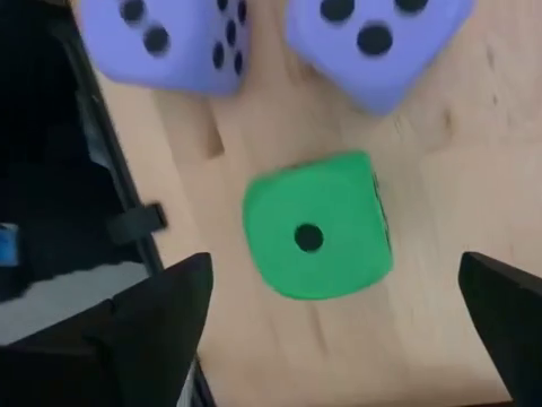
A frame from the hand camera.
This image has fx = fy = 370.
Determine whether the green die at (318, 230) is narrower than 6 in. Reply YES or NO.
YES

